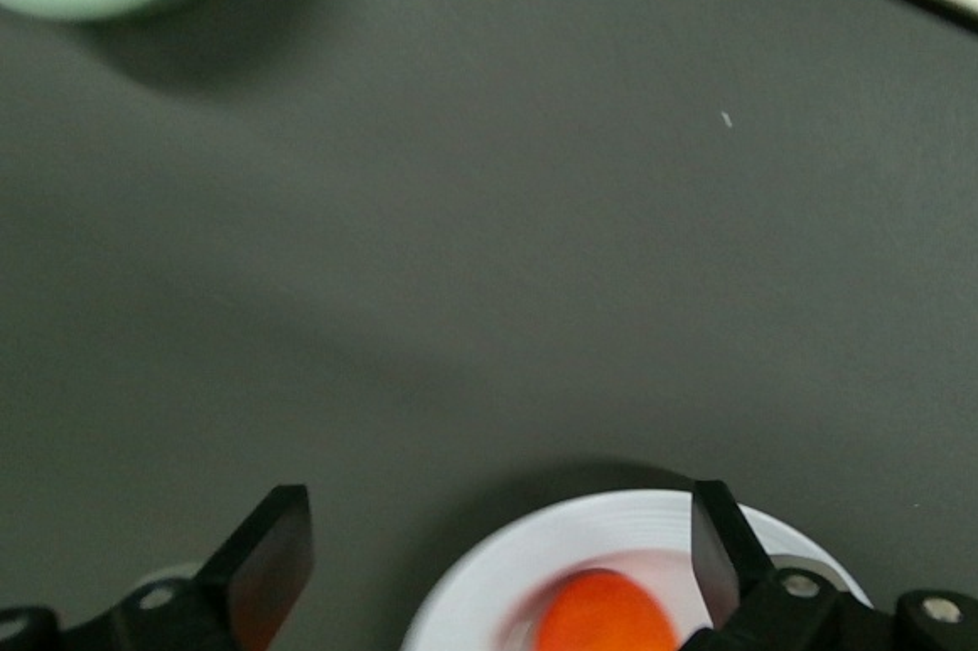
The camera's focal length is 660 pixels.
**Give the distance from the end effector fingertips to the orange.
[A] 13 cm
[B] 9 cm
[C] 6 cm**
[A] 13 cm

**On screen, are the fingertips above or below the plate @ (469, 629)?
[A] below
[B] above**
[B] above

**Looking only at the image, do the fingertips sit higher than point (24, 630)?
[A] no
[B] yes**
[B] yes

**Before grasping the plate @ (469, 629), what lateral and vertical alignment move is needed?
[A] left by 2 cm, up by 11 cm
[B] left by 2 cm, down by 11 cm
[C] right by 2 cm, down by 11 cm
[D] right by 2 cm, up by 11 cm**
[B] left by 2 cm, down by 11 cm

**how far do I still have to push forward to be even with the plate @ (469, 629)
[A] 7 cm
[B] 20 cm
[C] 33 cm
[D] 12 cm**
[D] 12 cm

